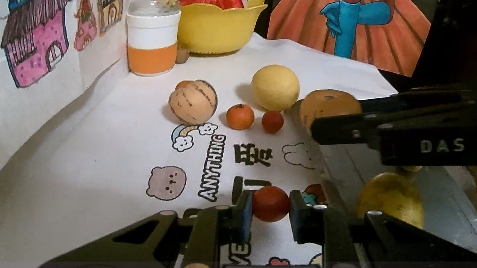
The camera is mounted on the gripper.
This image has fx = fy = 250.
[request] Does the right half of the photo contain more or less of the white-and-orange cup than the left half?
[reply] Less
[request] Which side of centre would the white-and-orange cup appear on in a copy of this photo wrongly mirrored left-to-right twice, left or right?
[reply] Left
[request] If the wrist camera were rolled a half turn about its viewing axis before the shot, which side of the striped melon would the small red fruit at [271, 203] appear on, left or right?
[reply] Left
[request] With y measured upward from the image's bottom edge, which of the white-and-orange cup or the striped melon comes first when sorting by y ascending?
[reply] The striped melon
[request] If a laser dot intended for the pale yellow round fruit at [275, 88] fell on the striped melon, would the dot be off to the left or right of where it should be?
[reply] Left
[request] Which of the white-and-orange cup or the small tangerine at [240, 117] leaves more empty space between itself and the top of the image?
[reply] The small tangerine
